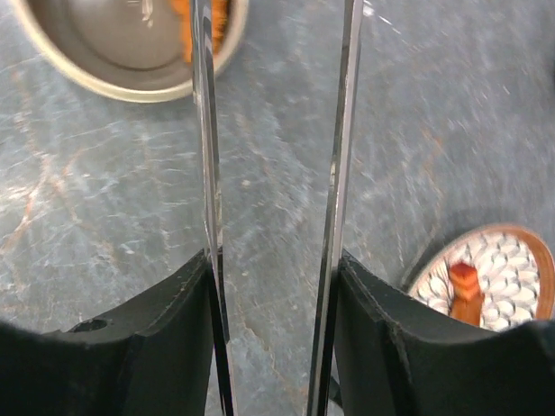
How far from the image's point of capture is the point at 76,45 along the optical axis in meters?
0.223

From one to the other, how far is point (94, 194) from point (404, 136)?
0.248 metres

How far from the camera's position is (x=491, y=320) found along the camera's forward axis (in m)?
0.420

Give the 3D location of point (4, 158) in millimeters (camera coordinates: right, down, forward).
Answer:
(-165, -30, 233)

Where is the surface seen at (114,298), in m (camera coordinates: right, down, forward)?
(-0.116, 0.065, 0.278)

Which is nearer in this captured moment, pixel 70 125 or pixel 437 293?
pixel 70 125

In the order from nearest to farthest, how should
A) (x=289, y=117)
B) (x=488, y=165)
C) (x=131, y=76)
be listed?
(x=131, y=76), (x=289, y=117), (x=488, y=165)

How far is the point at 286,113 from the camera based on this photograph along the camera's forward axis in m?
0.289

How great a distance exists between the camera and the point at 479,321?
1.294 feet

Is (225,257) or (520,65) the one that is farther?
(520,65)

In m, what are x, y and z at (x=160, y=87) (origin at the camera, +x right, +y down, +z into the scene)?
(-0.071, -0.074, 0.238)

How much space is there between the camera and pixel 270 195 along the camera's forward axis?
0.988 ft

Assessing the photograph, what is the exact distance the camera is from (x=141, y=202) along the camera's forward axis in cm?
26.8

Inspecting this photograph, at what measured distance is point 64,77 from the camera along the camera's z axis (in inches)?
9.20

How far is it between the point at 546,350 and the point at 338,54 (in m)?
0.290

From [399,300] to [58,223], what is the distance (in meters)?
0.236

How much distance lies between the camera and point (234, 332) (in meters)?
0.320

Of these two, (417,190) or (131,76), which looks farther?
(417,190)

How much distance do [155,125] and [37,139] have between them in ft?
0.231

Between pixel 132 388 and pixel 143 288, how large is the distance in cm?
24.2

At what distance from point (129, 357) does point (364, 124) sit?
0.954ft

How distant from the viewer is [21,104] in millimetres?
229

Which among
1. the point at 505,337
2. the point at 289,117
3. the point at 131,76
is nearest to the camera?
the point at 505,337
